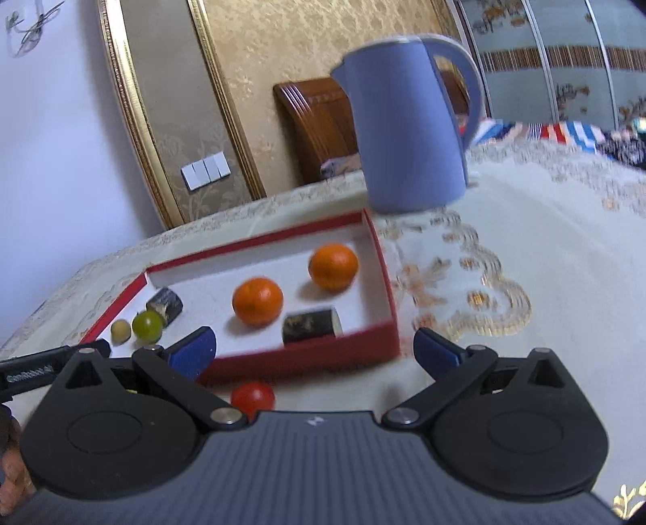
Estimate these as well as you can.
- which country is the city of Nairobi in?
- Kenya
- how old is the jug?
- Can't tell from a photo.
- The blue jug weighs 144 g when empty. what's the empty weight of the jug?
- The jug weighs 144 g empty.
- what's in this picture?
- A gripper in front of a cloth-covered table holding a blue jug and a red-edged white tray with small round fruits and dark cylinders on it.
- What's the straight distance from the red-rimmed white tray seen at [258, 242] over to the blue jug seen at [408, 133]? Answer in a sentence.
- The distance is about 0.230 metres.
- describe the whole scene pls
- It's an indoor room with a table covered by a pale embroidered cloth, with a blue jug and a red and white tray of small items on top. A wooden chair back, patterned wallpaper and gold-trimmed wall panels are behind it. The black and grey gripper fills the bottom of the view.
